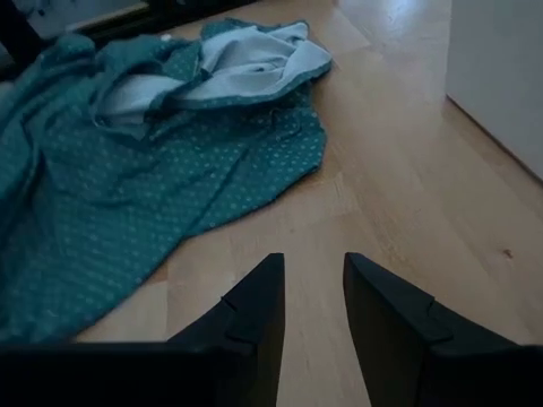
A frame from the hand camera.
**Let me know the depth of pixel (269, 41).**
approx. 301 mm

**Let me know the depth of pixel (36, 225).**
approx. 265 mm

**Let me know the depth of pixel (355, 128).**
approx. 286 mm

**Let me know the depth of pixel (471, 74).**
approx. 249 mm

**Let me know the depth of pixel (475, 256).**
approx. 192 mm

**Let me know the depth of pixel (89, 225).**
approx. 258 mm

